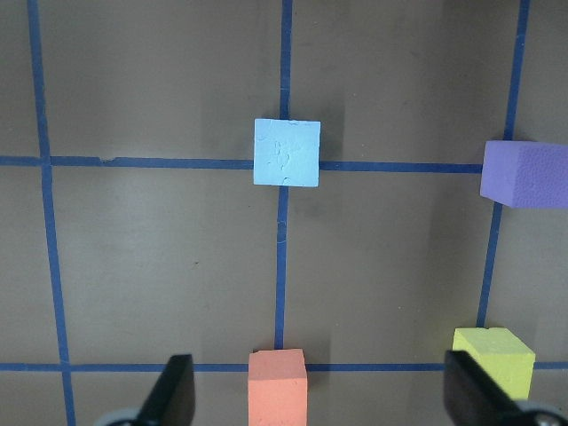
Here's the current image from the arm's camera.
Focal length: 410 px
**Estimate, in the real 3D scene, the distance from point (368,356) to point (248,344). Give it in inches. Round it.**
6 inches.

**Report the point-to-point distance between point (263,199) and point (367,349). Give it in inches. Round it.**
9 inches.

**Find out if point (434,243) is farther than 10 inches from the camera**
Yes.

**depth from camera for point (305,235)
Give it in inches. Round it.**
18 inches.

**What is the distance between the camera and point (367,349), in inches? Round it.**
19 inches.

